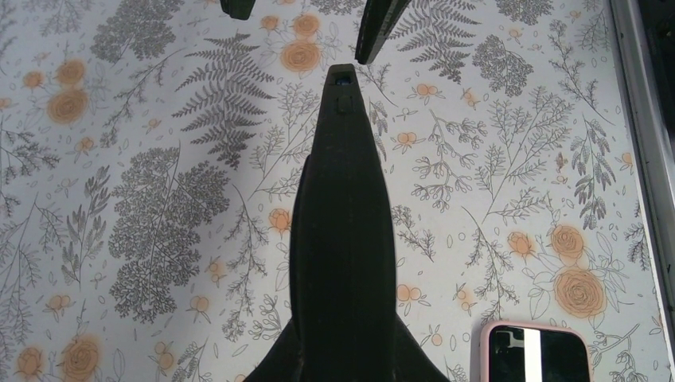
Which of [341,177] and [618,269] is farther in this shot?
[618,269]

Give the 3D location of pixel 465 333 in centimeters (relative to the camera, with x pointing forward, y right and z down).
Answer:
(26.5, 9.8, 11.1)

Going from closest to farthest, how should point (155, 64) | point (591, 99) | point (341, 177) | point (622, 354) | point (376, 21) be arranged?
point (341, 177) → point (376, 21) → point (622, 354) → point (591, 99) → point (155, 64)

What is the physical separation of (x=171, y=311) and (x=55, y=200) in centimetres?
15.5

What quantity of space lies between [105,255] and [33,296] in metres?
0.06

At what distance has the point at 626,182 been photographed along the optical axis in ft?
0.99

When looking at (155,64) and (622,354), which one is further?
(155,64)

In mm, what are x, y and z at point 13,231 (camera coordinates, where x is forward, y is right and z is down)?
(300, -287, 37)

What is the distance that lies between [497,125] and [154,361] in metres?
0.35

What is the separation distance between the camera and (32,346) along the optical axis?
0.27m

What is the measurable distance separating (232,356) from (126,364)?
8.2 centimetres

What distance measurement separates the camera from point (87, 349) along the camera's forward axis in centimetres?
26.7

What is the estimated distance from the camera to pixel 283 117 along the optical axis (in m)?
0.33

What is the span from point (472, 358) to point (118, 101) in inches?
15.65

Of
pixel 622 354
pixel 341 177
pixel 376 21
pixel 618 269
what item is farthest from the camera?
pixel 618 269

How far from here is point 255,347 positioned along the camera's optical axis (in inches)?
10.44

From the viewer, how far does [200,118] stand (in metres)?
0.33

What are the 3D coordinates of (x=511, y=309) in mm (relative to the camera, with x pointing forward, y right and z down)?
(270, 136, 95)

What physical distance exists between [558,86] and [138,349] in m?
0.44

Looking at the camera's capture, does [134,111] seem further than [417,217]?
Yes

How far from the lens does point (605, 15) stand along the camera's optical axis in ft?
1.19

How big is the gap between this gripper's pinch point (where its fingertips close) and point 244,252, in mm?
212

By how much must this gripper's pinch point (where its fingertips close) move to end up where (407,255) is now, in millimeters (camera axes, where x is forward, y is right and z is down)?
(191, 55, 20)

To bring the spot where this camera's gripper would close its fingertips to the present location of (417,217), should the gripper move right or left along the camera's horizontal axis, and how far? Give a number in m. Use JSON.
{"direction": "right", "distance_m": 0.066}

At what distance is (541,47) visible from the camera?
35.2 centimetres

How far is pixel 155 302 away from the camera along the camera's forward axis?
278mm

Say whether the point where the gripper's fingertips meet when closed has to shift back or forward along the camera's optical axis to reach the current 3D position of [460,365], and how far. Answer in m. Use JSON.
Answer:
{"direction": "forward", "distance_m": 0.163}
